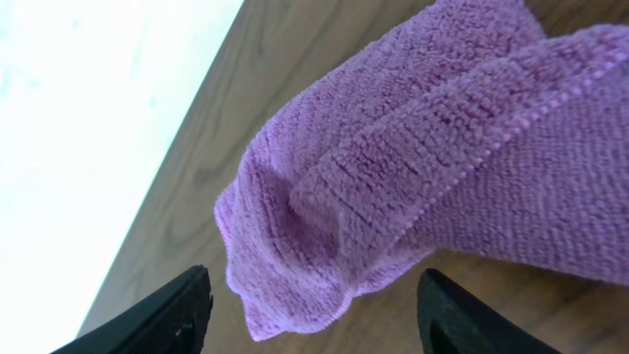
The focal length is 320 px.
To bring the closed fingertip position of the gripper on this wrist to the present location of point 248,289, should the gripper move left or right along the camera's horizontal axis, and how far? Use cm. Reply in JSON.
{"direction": "left", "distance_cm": 3.1}

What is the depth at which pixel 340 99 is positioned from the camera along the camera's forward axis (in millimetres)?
121

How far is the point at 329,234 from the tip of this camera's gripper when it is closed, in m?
0.033

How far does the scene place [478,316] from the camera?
0.065 meters

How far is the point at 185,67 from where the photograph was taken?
282 mm

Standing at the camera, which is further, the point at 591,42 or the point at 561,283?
the point at 561,283

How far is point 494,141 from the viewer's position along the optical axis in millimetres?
81

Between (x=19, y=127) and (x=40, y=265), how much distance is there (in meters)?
0.187

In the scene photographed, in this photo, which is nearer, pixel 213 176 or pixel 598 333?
pixel 598 333

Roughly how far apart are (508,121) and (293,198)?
79 millimetres

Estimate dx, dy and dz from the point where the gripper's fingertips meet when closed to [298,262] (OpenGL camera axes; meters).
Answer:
(-0.005, 0.001, -0.030)

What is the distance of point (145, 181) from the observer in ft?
1.118

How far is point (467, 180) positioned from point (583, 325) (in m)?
0.063

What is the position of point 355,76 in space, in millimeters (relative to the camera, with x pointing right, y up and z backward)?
(17, 38, -120)

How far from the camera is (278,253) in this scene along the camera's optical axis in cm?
12.9

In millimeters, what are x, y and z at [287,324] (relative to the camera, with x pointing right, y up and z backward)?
(-11, -68, -146)

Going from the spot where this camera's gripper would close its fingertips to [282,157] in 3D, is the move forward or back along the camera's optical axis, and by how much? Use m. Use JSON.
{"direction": "forward", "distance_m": 0.044}

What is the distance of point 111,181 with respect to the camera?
0.325m

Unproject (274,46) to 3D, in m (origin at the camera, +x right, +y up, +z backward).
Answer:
(-0.026, 0.089, -0.221)

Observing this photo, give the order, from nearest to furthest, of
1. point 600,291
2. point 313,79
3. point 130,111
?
point 600,291 → point 313,79 → point 130,111

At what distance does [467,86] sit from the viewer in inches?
3.42

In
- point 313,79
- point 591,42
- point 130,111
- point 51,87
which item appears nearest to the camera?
point 591,42

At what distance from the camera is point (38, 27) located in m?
0.222

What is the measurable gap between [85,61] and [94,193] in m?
0.141

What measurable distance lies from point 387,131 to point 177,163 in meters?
0.252

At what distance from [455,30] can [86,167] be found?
33.4cm

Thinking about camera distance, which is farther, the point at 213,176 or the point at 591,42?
the point at 213,176
